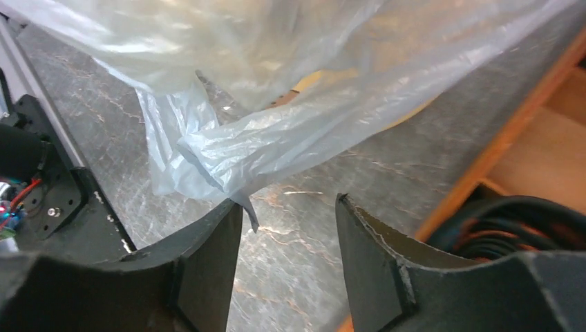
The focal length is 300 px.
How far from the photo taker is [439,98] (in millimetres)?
239

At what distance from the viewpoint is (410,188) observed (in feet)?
0.754

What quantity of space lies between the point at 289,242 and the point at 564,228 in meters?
0.174

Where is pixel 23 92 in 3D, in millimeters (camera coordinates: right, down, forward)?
(-369, -103, 407)

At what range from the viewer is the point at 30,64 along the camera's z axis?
1.383 feet

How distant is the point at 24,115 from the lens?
1.240ft

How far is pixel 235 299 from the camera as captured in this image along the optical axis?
251 mm

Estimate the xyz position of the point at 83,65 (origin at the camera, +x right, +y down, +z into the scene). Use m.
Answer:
(-0.269, -0.131, 0.383)

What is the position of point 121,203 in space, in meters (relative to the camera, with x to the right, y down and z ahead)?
(-0.179, 0.038, 0.312)

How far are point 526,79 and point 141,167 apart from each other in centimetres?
35.5

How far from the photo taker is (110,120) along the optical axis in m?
0.345

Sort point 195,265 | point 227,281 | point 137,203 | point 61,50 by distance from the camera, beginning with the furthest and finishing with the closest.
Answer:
point 61,50
point 137,203
point 227,281
point 195,265

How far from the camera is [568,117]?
8.10 inches

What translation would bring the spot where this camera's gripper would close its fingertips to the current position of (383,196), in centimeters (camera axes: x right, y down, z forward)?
(7.4, 0.6, 8.5)

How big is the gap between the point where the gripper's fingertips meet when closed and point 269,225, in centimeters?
11.4

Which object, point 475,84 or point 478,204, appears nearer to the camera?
point 478,204

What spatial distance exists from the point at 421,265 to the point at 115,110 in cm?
37.6

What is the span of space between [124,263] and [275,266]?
0.199 meters

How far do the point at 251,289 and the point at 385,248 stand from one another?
7.69 inches

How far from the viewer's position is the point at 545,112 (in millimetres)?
211

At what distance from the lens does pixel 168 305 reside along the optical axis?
6.3 centimetres

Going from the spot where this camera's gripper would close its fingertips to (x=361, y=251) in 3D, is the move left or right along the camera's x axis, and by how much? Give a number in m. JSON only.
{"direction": "right", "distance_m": 0.025}

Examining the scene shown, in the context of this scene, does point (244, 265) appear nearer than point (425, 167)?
No

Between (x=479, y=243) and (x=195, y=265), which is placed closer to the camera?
(x=195, y=265)

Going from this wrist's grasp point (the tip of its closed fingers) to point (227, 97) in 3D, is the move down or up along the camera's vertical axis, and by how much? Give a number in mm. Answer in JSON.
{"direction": "up", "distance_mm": 87}

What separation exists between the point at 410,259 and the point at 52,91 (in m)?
0.483

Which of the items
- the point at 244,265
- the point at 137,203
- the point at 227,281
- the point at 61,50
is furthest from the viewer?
the point at 61,50
